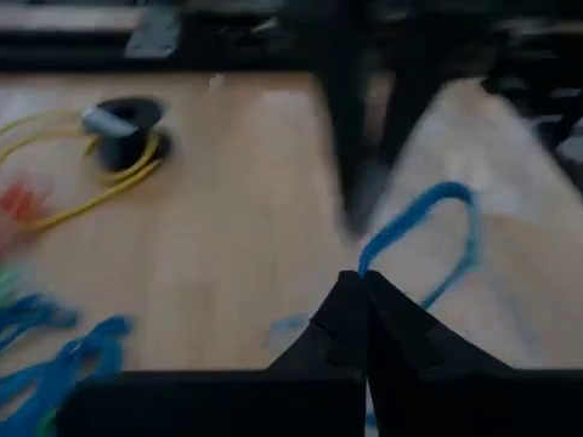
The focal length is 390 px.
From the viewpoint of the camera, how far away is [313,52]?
0.128m

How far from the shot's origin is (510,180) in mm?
358

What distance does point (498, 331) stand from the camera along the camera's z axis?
0.256 meters

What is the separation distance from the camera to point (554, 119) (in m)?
0.551

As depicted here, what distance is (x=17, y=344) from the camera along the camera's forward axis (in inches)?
10.07

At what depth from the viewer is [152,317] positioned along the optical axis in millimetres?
267

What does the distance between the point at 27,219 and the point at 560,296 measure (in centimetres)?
40.2

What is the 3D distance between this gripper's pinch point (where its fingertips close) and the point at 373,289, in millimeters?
16

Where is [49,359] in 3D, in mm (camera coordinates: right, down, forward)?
(-145, 85, 249)

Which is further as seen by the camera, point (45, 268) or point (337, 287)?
point (45, 268)

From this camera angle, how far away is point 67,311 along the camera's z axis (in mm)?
269

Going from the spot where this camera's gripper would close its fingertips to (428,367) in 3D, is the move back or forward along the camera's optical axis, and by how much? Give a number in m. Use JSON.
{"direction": "back", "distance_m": 0.050}

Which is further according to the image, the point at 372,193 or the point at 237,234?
the point at 237,234

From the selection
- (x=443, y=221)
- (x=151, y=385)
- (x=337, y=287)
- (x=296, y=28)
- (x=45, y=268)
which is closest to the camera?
(x=151, y=385)

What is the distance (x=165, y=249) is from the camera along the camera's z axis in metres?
0.305

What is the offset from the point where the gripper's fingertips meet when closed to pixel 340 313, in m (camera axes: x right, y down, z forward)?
(-0.011, -0.001, -0.030)

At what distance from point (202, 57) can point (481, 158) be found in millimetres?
330

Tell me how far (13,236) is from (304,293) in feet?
0.713

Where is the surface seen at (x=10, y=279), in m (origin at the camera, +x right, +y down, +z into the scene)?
(-0.174, 0.038, 0.261)

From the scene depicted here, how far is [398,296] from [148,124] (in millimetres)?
313

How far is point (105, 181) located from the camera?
0.352 m

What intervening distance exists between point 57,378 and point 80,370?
0.037 feet

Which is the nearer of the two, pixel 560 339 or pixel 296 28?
pixel 296 28

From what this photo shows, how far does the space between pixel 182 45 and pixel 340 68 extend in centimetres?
40.4

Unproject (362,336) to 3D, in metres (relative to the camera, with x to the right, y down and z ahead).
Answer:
(0.013, 0.021, 0.069)

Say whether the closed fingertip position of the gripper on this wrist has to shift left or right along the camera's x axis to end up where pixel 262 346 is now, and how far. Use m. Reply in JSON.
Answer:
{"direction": "left", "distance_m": 0.039}

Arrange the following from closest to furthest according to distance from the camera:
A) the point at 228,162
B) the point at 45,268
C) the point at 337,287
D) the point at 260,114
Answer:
the point at 337,287
the point at 45,268
the point at 228,162
the point at 260,114
